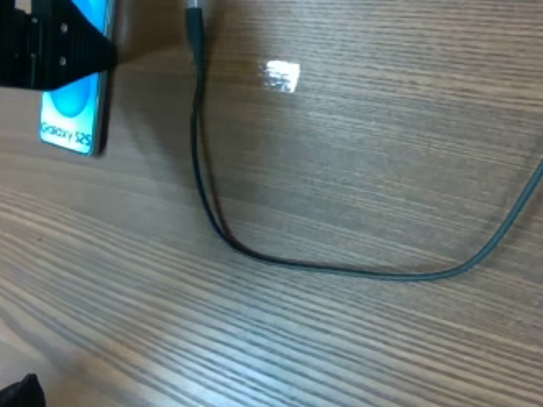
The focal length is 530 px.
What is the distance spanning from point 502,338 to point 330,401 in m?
0.115

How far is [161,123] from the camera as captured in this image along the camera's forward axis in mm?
386

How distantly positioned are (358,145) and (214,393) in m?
0.205

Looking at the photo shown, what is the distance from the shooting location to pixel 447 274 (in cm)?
28.1

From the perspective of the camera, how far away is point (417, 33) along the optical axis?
283 millimetres

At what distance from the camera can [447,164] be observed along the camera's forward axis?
28.0 cm

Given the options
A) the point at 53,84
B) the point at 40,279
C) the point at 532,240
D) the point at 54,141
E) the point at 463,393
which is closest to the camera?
the point at 532,240

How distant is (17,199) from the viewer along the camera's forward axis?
485 millimetres

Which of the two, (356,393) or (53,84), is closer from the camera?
(356,393)

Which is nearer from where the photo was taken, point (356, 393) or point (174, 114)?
point (356, 393)

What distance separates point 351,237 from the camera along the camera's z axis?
12.32 inches

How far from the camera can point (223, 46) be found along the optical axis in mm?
352

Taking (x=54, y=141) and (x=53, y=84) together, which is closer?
(x=53, y=84)

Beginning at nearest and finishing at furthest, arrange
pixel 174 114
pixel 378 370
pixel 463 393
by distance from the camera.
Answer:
pixel 463 393 < pixel 378 370 < pixel 174 114

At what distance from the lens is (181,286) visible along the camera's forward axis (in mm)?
389

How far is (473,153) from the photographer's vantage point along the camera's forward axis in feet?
0.894

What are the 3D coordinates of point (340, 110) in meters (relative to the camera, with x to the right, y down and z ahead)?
(0.041, -0.054, 0.311)

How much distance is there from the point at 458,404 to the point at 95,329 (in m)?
0.292

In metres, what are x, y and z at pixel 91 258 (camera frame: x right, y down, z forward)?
(-0.145, 0.045, 0.438)

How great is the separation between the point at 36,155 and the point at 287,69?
253 millimetres

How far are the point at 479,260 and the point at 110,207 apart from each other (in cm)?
27.8

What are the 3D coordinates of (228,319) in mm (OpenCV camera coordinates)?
(-29, 80, 368)

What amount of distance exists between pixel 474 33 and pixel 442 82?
0.094ft
